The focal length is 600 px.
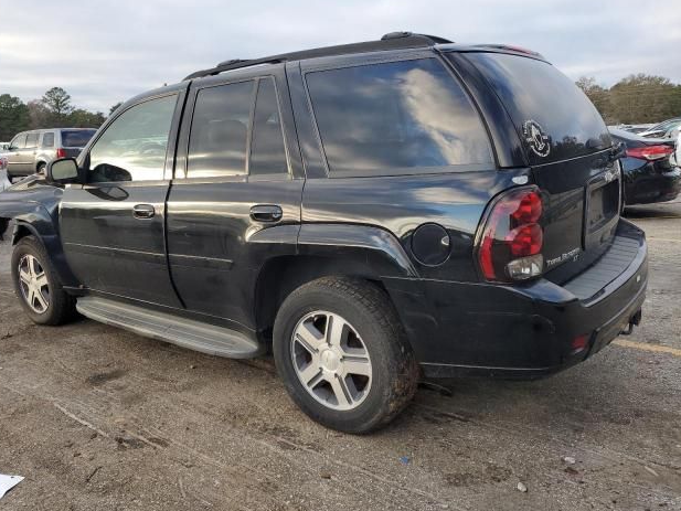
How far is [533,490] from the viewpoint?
2.52 metres

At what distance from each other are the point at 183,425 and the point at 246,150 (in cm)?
154

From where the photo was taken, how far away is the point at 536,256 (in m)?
2.53

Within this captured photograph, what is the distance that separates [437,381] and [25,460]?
7.29 feet

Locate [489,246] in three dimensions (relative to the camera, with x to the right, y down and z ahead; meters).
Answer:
(0.61, -0.04, 2.46)

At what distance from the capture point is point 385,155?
2.81 m

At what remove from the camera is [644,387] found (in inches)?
133

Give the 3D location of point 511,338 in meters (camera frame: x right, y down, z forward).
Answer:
(0.72, 0.35, 2.51)

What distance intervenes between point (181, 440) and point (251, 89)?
194 cm

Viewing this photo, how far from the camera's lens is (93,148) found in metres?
4.35

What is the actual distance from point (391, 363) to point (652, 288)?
3455mm

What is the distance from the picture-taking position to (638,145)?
27.1 ft

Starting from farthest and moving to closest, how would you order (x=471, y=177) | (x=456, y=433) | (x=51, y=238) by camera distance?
(x=51, y=238) > (x=456, y=433) > (x=471, y=177)

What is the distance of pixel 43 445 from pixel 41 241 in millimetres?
2052

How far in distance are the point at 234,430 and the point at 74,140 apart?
18.7m

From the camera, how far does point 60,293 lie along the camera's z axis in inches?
186

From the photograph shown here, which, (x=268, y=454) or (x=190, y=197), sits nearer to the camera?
(x=268, y=454)

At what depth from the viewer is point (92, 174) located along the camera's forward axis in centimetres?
429

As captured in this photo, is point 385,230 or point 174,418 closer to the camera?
point 385,230

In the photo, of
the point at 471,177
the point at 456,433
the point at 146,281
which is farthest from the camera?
the point at 146,281

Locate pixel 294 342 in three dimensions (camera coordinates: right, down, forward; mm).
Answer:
(-242, 456, 3123)

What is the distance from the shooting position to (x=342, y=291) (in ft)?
9.45
